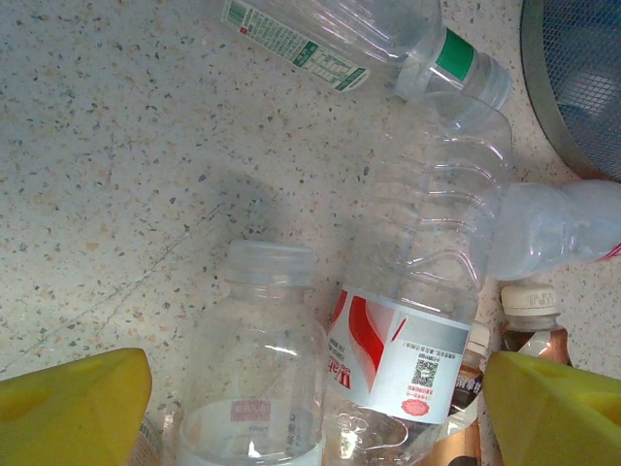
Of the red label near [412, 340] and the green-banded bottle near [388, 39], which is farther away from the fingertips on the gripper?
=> the green-banded bottle
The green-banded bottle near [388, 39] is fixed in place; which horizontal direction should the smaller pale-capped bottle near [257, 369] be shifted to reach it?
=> right
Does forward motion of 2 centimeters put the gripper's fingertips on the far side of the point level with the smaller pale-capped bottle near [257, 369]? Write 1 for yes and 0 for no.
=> 0
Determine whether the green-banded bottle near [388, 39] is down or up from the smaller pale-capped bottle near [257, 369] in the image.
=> up
